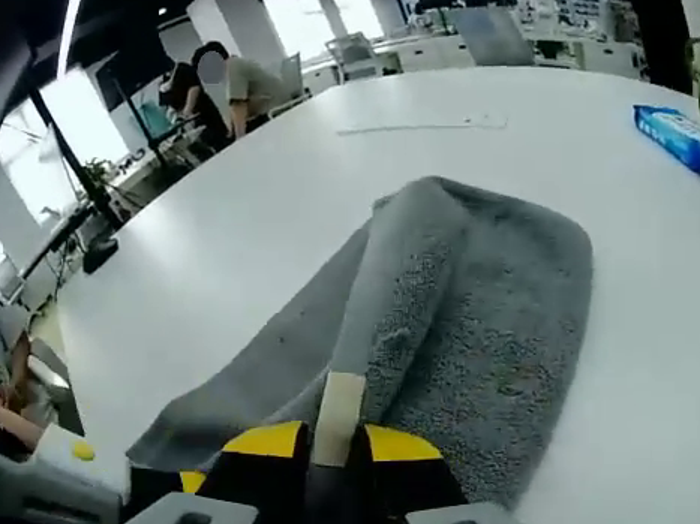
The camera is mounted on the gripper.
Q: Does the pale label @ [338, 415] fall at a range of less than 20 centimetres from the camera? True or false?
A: true
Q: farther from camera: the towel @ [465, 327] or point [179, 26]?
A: point [179, 26]
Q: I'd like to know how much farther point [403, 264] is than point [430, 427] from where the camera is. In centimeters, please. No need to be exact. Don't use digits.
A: four centimetres
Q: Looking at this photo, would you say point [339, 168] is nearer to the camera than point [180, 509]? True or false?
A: false
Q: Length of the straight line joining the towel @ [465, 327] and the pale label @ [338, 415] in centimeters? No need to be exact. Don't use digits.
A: eight centimetres
